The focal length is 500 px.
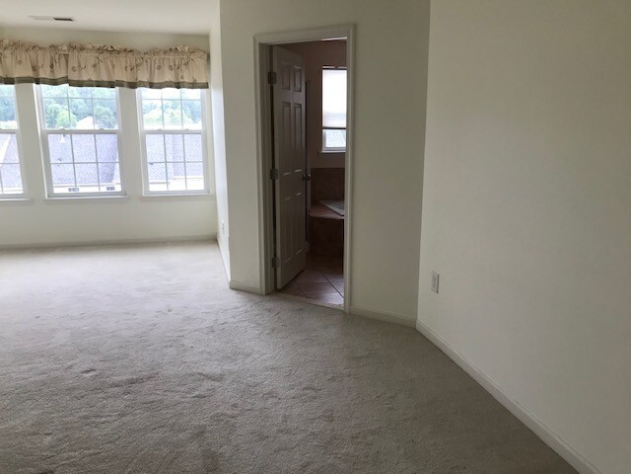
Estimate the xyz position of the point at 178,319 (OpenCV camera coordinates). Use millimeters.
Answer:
(-1039, 626, 3836)

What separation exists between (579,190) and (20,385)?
9.98 feet

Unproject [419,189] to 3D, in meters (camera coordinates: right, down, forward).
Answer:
(0.71, -0.33, 3.45)

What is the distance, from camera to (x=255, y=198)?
4211 mm

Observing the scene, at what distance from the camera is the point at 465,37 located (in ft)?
9.34

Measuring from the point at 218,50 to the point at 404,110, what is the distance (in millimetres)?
2188

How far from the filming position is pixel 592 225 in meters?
2.02

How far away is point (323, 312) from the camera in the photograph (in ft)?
13.0

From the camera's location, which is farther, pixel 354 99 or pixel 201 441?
pixel 354 99

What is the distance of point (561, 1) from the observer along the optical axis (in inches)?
84.4

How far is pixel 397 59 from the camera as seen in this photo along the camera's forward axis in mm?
3363

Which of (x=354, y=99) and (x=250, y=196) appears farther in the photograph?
(x=250, y=196)

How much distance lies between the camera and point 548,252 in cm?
228

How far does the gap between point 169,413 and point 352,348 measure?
125cm

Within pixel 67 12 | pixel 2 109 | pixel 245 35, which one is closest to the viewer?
pixel 245 35

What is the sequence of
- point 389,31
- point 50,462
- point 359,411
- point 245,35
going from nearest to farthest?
point 50,462 → point 359,411 → point 389,31 → point 245,35

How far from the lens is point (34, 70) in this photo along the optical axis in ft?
18.0

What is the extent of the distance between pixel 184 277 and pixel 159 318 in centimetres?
105

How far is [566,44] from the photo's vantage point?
212 centimetres

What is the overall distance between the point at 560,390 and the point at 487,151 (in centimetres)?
125

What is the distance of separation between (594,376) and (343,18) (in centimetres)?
270

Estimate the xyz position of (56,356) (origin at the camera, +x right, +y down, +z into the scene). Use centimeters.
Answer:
(-164, 76, 320)
